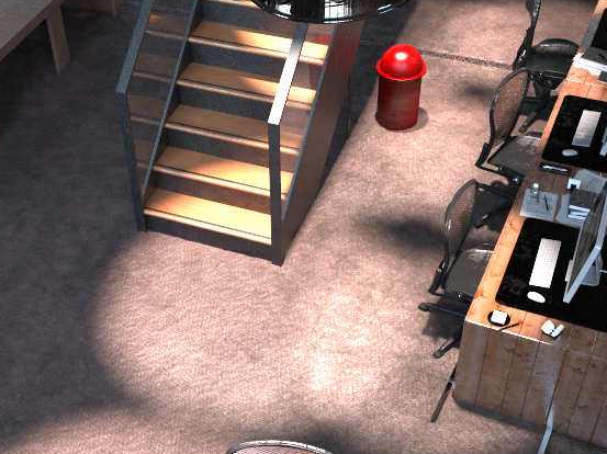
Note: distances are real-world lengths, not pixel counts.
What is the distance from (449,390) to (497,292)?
2.63ft

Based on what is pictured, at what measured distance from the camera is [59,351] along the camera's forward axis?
6604 millimetres

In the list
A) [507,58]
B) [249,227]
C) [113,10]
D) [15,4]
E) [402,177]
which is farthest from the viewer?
[113,10]

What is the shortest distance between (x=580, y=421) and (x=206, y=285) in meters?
2.72

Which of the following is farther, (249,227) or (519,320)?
(249,227)

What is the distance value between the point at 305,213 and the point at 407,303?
1.18m

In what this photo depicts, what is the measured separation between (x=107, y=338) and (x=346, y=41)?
291 centimetres

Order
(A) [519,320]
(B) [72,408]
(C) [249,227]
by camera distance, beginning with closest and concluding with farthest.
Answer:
(A) [519,320] → (B) [72,408] → (C) [249,227]

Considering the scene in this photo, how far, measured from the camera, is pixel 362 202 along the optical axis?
7808mm

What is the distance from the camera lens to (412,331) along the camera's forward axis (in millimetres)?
6761

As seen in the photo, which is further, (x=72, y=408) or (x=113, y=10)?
(x=113, y=10)

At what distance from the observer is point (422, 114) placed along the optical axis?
8691 millimetres

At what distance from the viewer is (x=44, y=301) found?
6978mm

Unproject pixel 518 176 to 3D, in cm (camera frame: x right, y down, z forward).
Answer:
(155, -36, 724)

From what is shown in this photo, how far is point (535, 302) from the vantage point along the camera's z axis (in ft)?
19.5

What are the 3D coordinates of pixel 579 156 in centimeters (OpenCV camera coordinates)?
(191, -48, 701)

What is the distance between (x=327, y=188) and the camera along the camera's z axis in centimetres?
794

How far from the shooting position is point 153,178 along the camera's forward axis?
24.6 feet

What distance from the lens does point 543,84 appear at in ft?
27.8

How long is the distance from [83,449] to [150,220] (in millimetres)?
2097

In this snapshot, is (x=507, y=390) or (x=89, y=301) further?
(x=89, y=301)

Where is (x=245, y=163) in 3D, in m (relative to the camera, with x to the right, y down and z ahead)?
(-0.45, -0.48, 7.47)

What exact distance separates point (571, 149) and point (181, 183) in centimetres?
284
